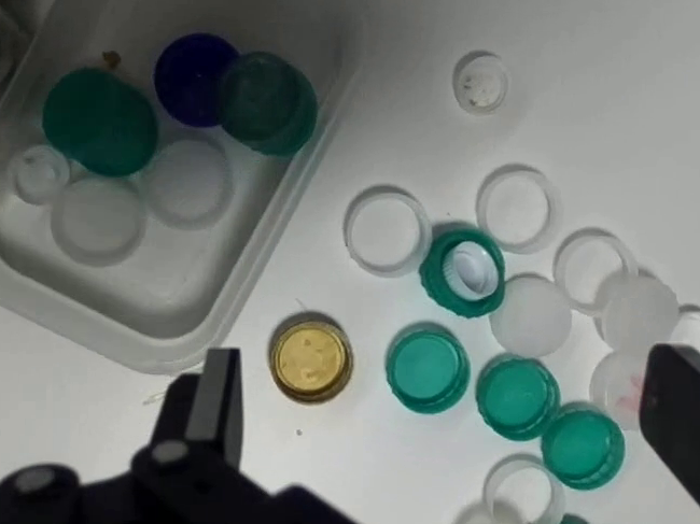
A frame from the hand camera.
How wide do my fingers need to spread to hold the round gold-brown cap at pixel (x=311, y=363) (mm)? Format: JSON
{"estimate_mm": 39}

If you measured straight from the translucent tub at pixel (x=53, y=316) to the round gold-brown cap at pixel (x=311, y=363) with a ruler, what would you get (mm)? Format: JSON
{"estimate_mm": 121}

